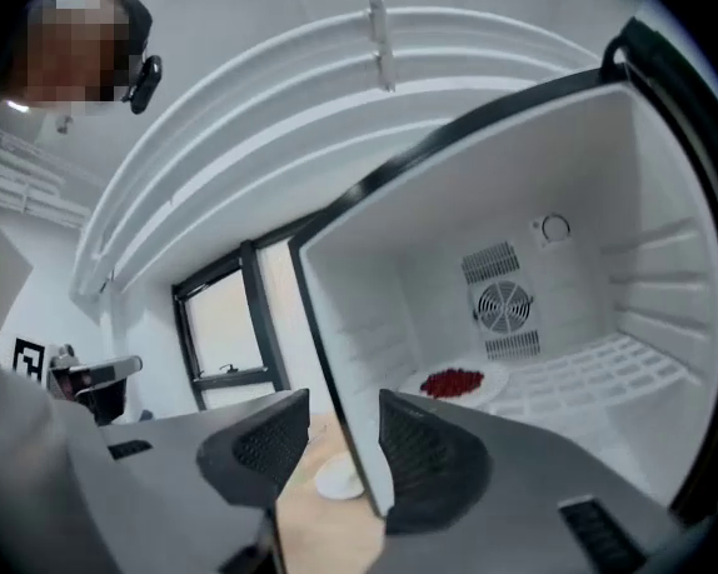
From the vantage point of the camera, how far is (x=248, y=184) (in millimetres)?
899

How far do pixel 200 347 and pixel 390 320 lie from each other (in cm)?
159.4

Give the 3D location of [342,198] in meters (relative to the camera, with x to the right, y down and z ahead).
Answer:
(-0.016, -0.089, 0.179)

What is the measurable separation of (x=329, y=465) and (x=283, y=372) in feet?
2.545

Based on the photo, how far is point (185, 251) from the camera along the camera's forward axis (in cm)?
97.4

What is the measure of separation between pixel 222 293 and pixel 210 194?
2.186 ft

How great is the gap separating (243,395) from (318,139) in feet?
5.286

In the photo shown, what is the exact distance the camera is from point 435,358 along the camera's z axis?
33.2cm

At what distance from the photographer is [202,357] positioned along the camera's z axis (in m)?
1.147

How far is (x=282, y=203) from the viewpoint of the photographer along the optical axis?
36.12 inches

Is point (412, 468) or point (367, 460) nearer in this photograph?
point (412, 468)

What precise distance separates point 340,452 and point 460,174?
609mm

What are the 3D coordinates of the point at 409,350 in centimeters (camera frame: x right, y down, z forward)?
(9.4, 11.7, 33.2)

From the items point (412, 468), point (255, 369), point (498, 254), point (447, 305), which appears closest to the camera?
point (412, 468)

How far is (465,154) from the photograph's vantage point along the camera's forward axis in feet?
0.388

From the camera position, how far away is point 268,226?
107.1cm

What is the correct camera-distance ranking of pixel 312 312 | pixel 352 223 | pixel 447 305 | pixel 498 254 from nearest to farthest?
pixel 352 223, pixel 312 312, pixel 498 254, pixel 447 305

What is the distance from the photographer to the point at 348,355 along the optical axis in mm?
220

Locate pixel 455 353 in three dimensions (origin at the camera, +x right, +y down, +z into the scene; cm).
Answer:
(17.5, 11.7, 30.9)

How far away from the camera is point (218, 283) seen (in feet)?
3.802

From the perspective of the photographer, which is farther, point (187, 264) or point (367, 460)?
point (187, 264)

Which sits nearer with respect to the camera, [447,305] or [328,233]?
[328,233]

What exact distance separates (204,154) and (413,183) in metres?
1.017
